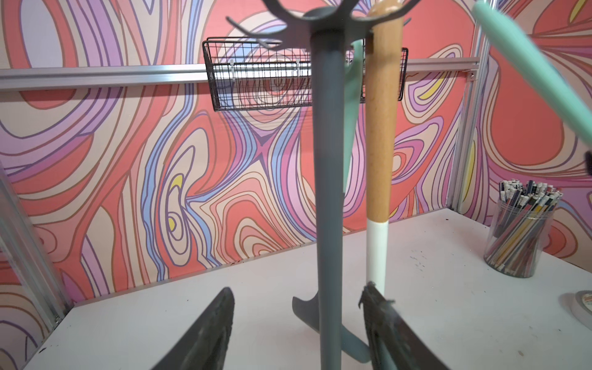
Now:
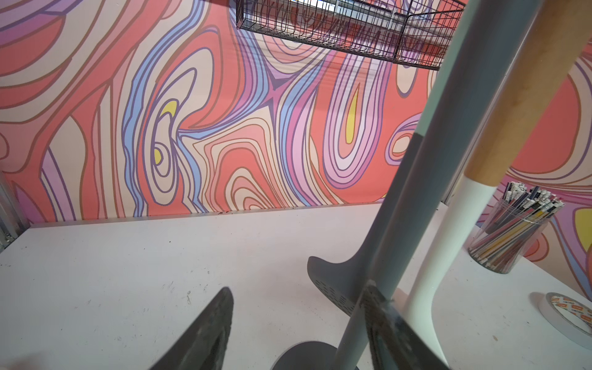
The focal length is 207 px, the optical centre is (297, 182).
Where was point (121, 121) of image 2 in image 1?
[140, 201]
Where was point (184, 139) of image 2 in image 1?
[192, 204]
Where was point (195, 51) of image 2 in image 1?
[191, 132]
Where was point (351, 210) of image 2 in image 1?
[357, 237]
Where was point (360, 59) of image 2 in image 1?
hidden
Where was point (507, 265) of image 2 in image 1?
[527, 268]
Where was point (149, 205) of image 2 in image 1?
[169, 268]
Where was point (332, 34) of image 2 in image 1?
[302, 91]
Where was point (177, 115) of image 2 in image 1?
[183, 185]
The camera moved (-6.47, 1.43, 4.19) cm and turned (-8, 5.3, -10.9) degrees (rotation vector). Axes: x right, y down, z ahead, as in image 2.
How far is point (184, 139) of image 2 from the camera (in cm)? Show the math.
Match in image 1: (192, 204)
Lens distortion: small
Without the rotation = (192, 204) rotated by (8, -5.3, 10.9) degrees = (167, 152)
Disparity in x = 167 - 184 = -17 px
Pixels from centre = 167 - 297 = -130 px
Depth = (focal length * move right - pixels from centre * move ahead) / disparity = (207 * (-6.47) - (-130) * 4.19) / (-17) = (-1339.29 - (-544.7)) / (-17) = -794.59 / (-17) = 46.7 cm
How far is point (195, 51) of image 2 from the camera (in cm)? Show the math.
Match in image 1: (191, 132)
Lens distortion: small, but non-square pixels can throw off triangulation
Depth ~ 40.6 cm
